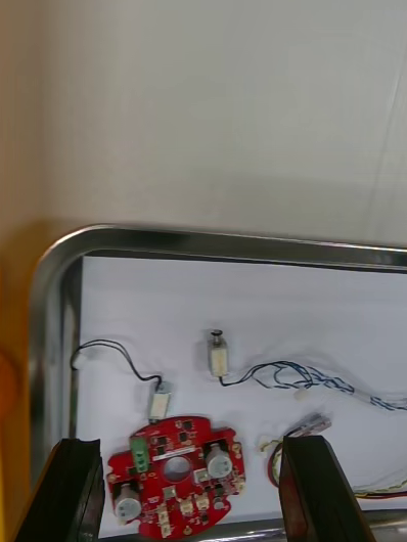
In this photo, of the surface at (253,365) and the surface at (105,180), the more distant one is the surface at (253,365).
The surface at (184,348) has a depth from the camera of 248 mm.
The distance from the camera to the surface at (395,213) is 250 mm.
